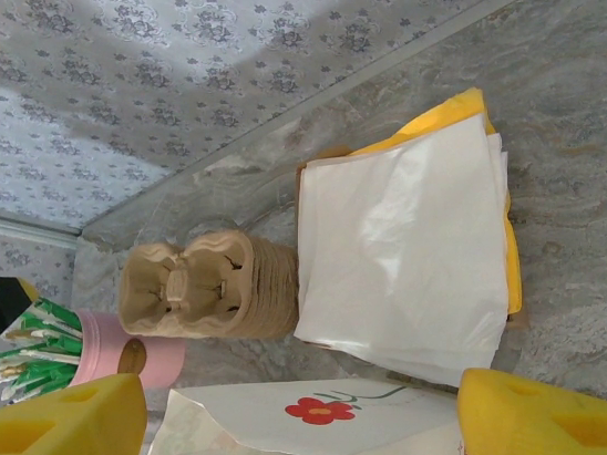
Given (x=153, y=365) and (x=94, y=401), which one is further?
(x=153, y=365)

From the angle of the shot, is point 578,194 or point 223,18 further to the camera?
point 223,18

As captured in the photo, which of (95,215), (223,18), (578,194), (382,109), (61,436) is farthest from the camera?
(95,215)

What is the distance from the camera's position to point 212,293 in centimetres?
47.7

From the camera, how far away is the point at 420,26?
1.723ft

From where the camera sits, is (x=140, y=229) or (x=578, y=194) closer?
(x=578, y=194)

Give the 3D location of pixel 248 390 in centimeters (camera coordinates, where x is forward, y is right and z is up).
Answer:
(26.6, -3.4, -10.1)

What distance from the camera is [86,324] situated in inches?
21.16

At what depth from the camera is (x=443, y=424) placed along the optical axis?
10.18 inches

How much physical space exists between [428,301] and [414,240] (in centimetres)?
5.8

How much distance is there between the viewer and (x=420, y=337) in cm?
37.2

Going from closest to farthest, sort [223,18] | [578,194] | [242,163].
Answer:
1. [578,194]
2. [223,18]
3. [242,163]

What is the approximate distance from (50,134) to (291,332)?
1.561 feet

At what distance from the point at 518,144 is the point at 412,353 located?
0.740 ft

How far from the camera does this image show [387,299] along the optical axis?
0.408 metres

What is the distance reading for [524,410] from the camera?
0.071m

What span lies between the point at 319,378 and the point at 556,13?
1.478ft

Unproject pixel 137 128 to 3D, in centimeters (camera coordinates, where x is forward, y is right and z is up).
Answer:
(66.1, -25.5, 15.2)

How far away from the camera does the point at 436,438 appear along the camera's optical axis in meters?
0.257

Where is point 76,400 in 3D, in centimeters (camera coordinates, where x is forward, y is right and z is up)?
(7.6, -4.1, -3.1)

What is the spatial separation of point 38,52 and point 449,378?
1.850 ft

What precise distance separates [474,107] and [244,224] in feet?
1.178

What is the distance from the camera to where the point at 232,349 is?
1.908 ft
